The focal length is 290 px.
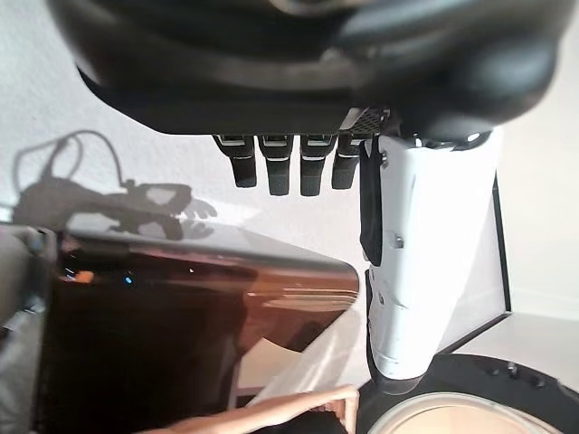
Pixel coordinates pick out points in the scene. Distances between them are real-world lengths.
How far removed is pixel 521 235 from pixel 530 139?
0.452m

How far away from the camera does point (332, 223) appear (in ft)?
2.674

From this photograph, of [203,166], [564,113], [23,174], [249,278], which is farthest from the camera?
[564,113]

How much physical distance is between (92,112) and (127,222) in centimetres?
19.3

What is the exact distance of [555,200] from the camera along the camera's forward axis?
4.176 ft

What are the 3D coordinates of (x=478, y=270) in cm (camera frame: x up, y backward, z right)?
(-27.3, -134.3, 83.4)

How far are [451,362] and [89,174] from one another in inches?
26.46

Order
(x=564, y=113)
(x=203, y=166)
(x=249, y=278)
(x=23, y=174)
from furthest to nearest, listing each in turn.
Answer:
1. (x=564, y=113)
2. (x=203, y=166)
3. (x=23, y=174)
4. (x=249, y=278)

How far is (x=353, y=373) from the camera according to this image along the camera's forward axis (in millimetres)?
814

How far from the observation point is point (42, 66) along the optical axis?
45.1 cm

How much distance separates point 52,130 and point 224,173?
0.290 meters

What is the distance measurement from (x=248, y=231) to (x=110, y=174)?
28.3 cm

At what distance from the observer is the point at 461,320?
4.040 feet

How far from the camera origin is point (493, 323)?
4.457 feet

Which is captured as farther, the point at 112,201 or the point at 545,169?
the point at 545,169

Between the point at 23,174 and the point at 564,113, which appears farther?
the point at 564,113

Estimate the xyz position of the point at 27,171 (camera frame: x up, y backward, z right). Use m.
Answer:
(0.060, -0.433, -0.402)

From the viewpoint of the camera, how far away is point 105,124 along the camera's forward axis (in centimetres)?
49.9

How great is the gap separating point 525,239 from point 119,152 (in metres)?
1.664

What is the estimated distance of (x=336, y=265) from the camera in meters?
0.331

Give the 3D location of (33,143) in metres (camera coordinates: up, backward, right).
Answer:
(0.103, -0.439, -0.398)

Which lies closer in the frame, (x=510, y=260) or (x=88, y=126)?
(x=88, y=126)

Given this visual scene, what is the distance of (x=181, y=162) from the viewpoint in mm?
577
